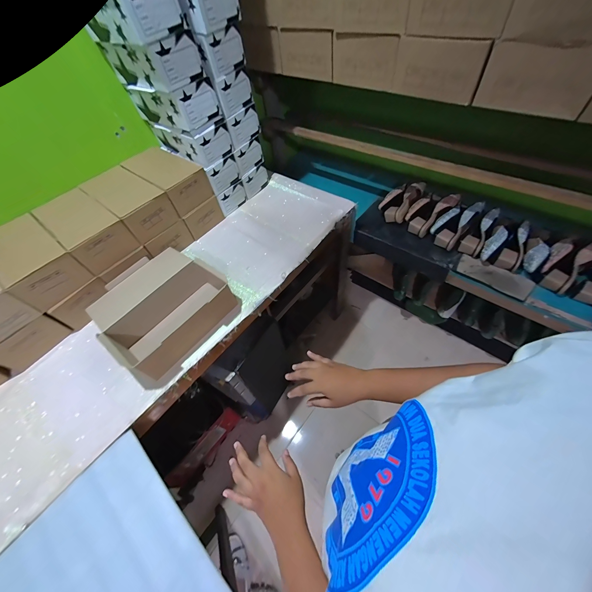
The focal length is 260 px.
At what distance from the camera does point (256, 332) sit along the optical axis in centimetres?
81.9

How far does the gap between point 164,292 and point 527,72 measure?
98.2 centimetres

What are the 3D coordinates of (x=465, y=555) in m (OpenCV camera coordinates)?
(0.096, 0.147, 0.146)

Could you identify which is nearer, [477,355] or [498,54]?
[498,54]

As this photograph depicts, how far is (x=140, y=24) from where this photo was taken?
52.2 centimetres

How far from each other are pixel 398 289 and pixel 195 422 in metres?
1.076

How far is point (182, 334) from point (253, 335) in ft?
0.673

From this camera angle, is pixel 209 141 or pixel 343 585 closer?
pixel 343 585

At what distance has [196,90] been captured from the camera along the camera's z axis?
26.48 inches

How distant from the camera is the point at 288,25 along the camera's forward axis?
734 millimetres

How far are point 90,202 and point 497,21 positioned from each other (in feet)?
3.531

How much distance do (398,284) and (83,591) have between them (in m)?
1.300

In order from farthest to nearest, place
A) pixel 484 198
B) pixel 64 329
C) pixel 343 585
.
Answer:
pixel 484 198
pixel 64 329
pixel 343 585

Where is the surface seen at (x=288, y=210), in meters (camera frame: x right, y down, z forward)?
(-0.027, -0.304, 0.916)

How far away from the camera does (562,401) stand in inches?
6.74

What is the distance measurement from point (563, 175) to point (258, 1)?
3.413 feet

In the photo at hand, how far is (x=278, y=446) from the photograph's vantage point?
1.199m

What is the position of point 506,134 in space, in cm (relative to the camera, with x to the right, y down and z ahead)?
(64.9, -49.9, 79.6)

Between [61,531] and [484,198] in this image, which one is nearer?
[61,531]

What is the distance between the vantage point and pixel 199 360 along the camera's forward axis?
64.0 centimetres

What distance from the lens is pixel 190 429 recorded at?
1.028 meters

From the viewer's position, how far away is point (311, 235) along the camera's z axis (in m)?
0.851

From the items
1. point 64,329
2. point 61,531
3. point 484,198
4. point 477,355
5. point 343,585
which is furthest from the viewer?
point 477,355
